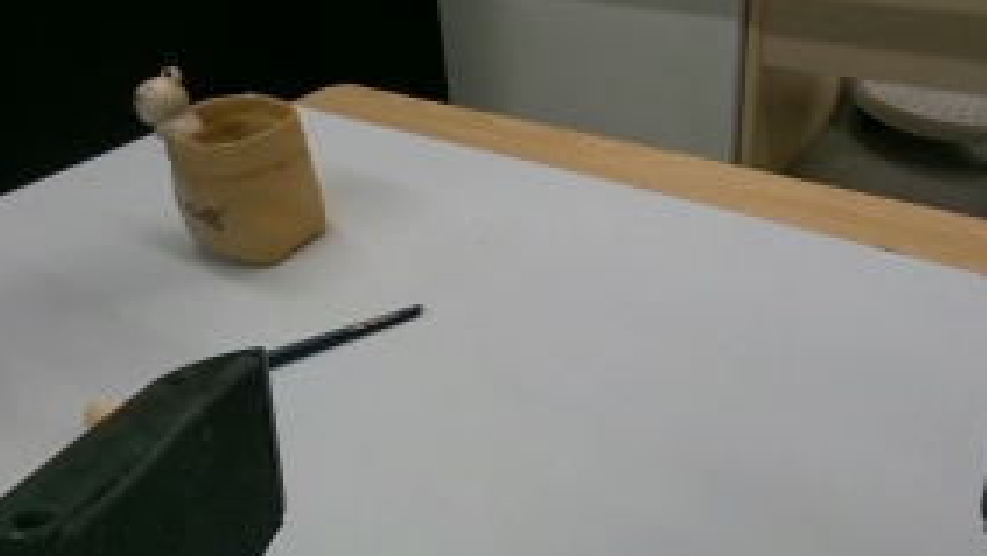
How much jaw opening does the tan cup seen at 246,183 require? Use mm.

73mm.

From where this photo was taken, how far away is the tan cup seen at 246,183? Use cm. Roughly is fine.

41cm.

